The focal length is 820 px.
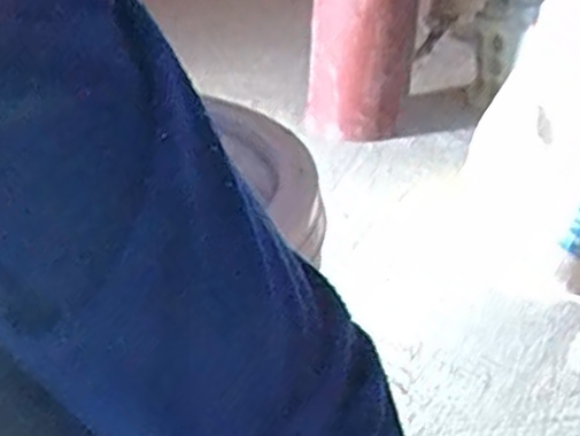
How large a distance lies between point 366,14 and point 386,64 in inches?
3.32

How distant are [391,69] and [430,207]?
0.225 m

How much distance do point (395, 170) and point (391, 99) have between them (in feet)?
0.445

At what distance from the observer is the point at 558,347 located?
888 mm

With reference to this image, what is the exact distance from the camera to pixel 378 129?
4.630 feet

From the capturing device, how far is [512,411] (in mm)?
819

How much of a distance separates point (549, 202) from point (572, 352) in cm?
24.4

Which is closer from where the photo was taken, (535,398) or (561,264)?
(535,398)

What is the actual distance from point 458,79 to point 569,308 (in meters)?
0.658

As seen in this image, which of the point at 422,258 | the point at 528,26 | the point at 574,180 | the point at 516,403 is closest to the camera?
the point at 516,403

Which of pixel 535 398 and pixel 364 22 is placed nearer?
pixel 535 398

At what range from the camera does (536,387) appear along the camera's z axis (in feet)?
2.800

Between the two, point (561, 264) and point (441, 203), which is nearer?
point (561, 264)

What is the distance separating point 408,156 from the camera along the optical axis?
1.296 m

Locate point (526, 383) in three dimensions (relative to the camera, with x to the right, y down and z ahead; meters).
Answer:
(0.243, 0.171, 0.855)

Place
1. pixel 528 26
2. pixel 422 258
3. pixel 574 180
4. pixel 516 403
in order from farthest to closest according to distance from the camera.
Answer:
pixel 422 258 → pixel 528 26 → pixel 574 180 → pixel 516 403

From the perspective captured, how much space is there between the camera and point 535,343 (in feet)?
3.066

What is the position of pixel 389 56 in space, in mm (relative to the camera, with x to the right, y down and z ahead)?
(150, -243, 1297)

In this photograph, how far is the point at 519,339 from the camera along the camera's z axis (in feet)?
3.166

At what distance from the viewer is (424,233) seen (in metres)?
1.304

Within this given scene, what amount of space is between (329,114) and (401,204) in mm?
195

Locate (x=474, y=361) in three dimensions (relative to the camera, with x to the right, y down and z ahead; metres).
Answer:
(0.206, 0.161, 0.924)

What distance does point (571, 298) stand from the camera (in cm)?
101.1
